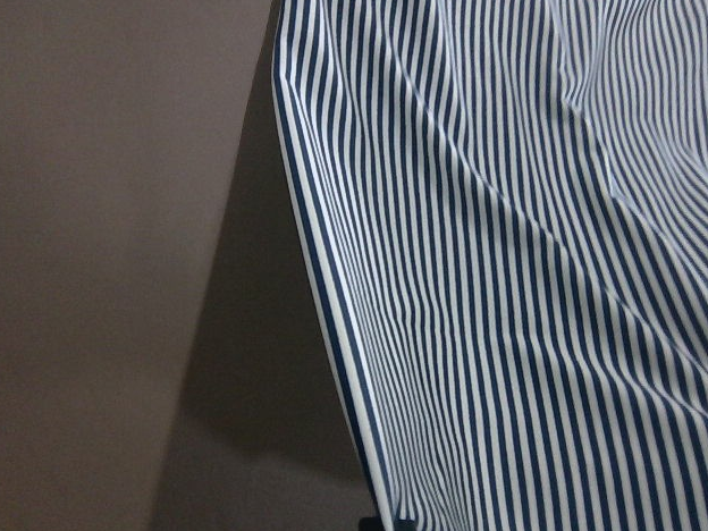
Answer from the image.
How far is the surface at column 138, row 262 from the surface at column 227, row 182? approximately 0.064 m
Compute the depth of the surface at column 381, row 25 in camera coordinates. approximately 0.356 m
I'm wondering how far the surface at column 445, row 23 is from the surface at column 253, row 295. approximately 0.220 m
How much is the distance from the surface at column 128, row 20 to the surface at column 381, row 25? approximately 0.161 m
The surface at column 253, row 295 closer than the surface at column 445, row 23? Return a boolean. true
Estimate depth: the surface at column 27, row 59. approximately 0.267 m
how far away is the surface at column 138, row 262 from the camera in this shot approximately 0.276 m
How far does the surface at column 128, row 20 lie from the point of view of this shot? approximately 0.284 m
